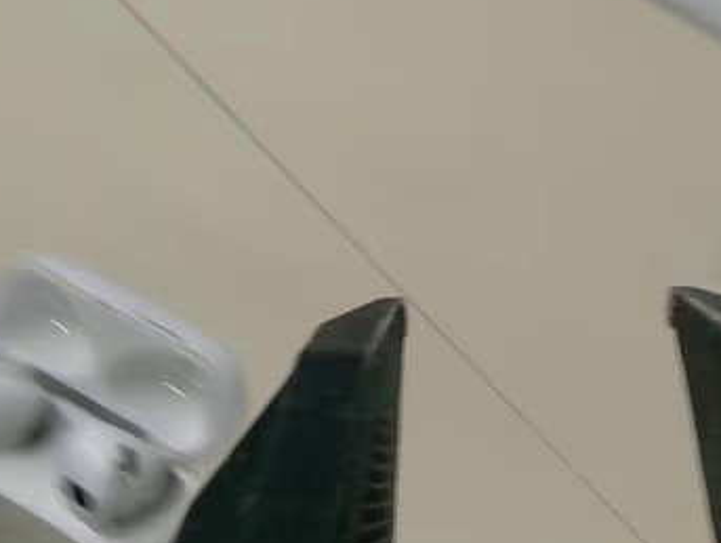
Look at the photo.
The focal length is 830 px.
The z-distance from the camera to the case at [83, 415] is 5.8 inches.
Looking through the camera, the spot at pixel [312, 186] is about 18.0 inches away.
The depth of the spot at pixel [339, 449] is 2.7 inches.
